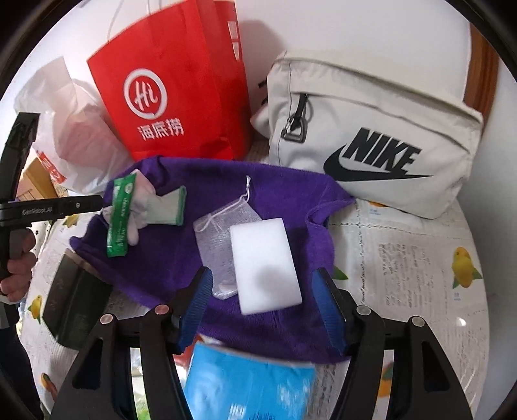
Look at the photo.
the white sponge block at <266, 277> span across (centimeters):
4.9
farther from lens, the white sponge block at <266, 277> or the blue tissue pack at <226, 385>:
white sponge block
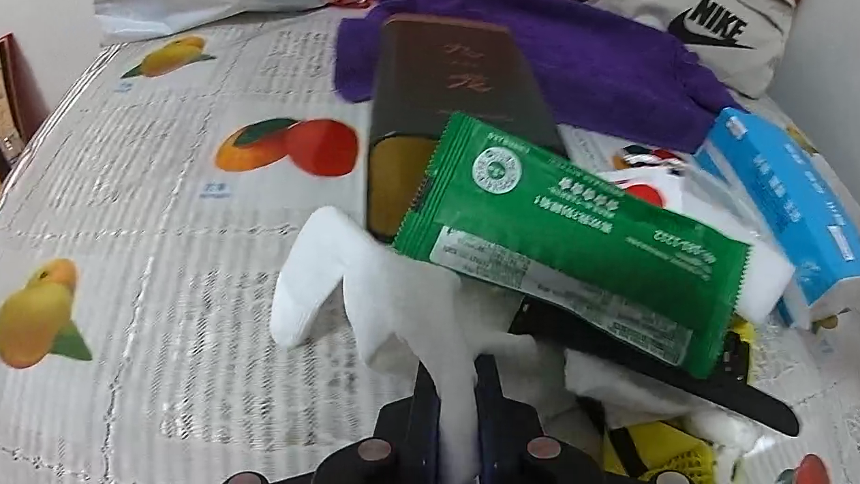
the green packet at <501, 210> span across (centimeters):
4.4
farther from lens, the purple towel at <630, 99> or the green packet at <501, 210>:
purple towel
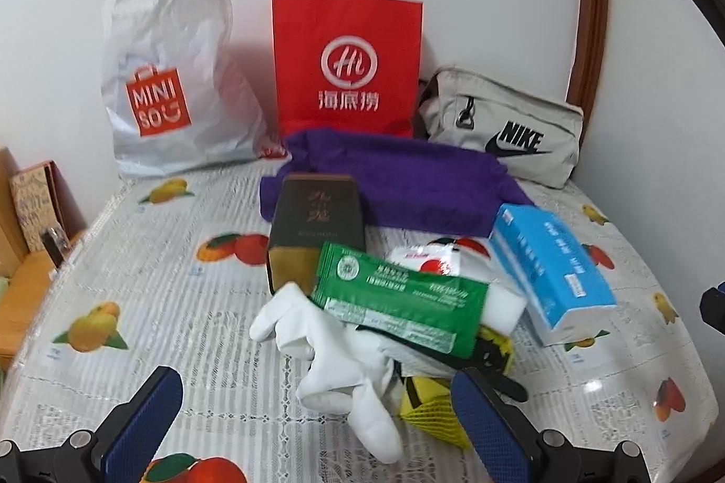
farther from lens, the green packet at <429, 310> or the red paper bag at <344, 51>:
red paper bag
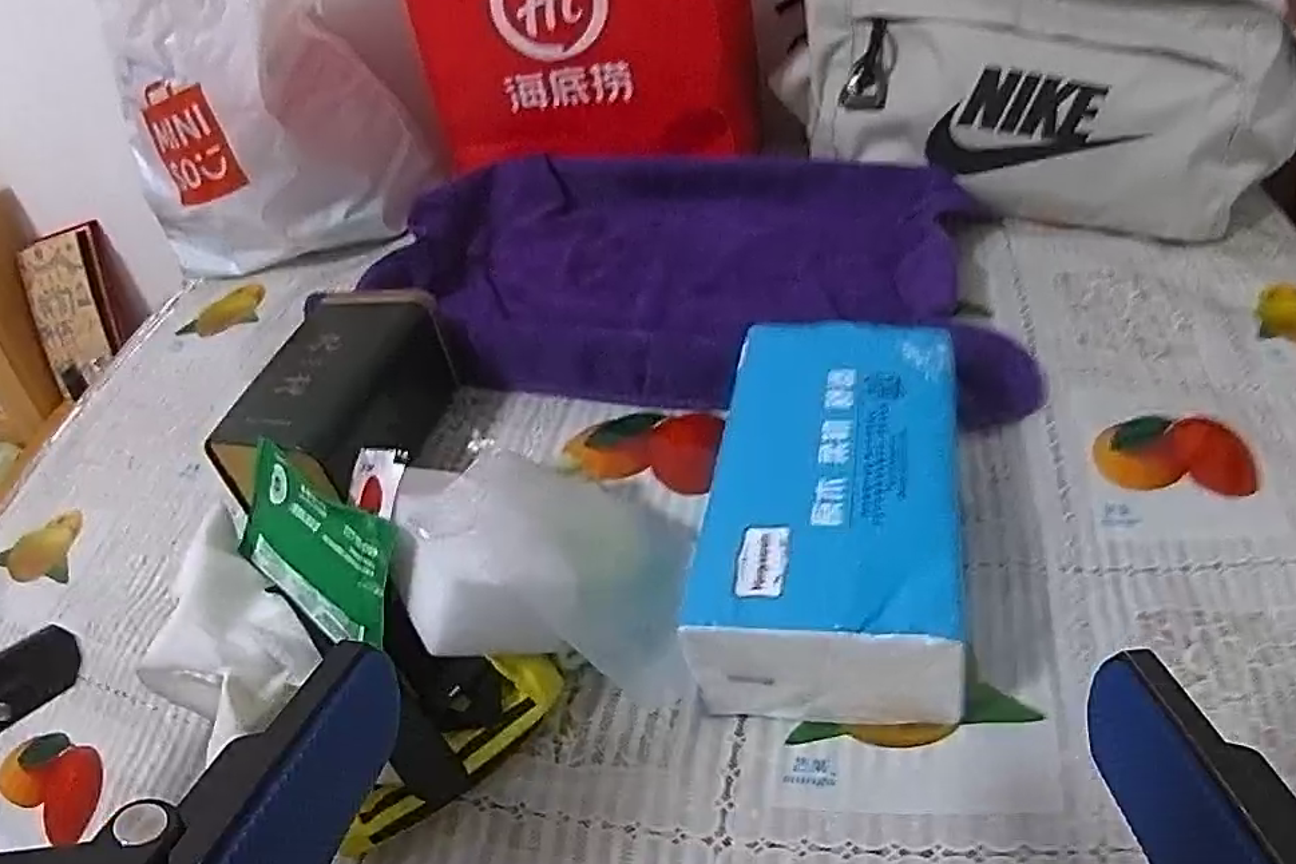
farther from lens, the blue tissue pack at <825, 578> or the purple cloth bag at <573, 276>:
purple cloth bag
